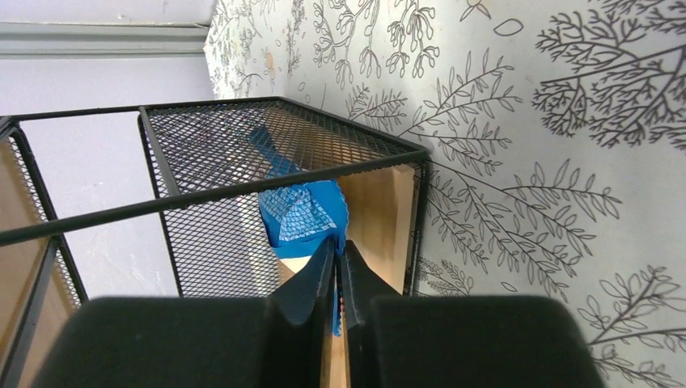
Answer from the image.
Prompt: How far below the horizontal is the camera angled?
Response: About 28°

